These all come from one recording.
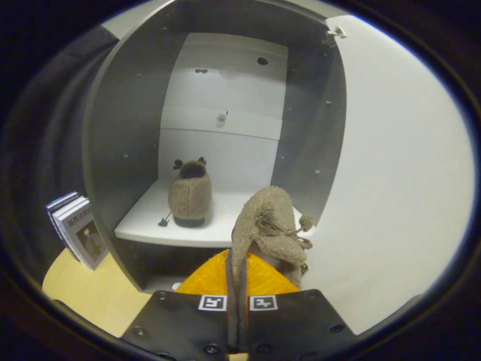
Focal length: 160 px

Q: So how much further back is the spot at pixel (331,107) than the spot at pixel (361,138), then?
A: Approx. 68 mm.
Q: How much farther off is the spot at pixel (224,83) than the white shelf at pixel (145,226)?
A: Approx. 191 mm.
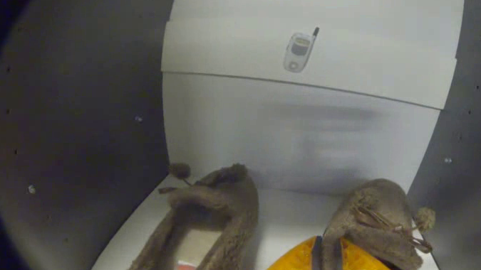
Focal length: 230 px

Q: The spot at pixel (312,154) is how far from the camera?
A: Approx. 267 mm.
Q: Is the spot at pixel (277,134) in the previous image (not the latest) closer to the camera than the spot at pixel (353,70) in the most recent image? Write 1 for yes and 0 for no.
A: 0
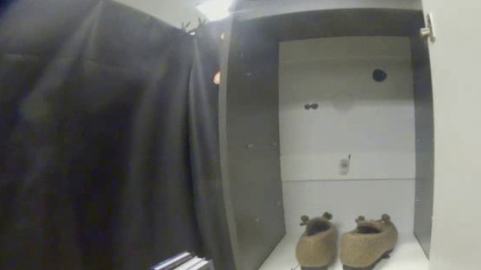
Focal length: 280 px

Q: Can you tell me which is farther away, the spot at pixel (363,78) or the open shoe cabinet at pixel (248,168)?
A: The spot at pixel (363,78).
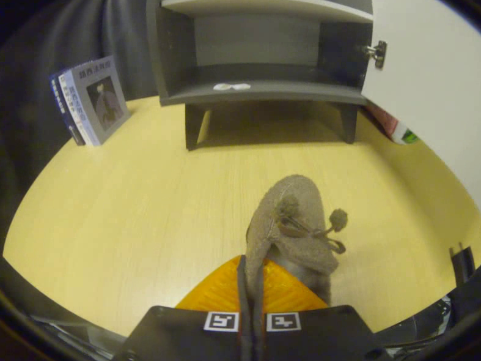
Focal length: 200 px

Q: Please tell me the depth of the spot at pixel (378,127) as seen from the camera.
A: Approx. 416 mm.
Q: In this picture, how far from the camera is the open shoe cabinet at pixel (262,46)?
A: Approx. 417 mm.
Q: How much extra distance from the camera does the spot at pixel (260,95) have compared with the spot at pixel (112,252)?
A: Approx. 53 mm.
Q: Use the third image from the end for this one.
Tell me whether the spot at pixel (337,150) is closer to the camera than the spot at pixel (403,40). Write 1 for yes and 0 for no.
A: 0
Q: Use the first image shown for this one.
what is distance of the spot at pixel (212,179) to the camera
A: Approx. 482 mm.
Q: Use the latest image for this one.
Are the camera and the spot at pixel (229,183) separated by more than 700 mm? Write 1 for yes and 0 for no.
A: 0
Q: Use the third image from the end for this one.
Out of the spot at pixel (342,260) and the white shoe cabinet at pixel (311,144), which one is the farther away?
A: The white shoe cabinet at pixel (311,144).
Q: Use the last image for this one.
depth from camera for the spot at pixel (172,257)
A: Approx. 217 mm.
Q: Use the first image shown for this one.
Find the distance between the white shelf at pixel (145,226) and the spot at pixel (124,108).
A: Approx. 210 mm.
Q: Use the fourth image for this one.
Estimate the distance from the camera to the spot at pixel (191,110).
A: Approx. 332 mm.
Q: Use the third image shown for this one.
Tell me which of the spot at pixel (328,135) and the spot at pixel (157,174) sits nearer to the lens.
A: The spot at pixel (328,135).
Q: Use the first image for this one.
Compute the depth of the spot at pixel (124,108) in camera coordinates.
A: Approx. 182 mm.
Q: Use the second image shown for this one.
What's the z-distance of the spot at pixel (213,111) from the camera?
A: Approx. 283 mm.
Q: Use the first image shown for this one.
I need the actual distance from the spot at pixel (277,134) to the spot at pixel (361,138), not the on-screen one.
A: Approx. 312 mm.
